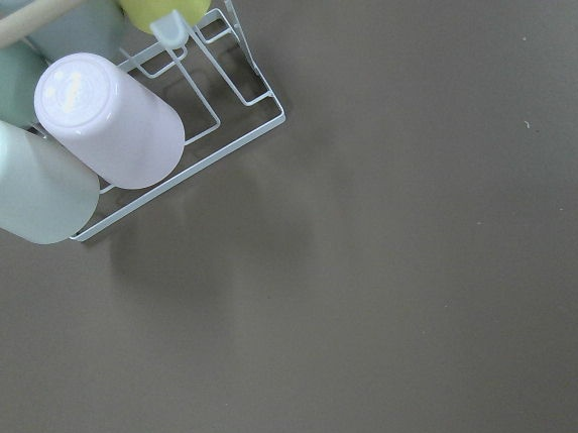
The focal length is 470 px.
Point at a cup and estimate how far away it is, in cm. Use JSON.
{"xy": [119, 128], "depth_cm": 30.1}
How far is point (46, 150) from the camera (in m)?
0.30
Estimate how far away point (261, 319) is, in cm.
41.9
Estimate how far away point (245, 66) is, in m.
0.46
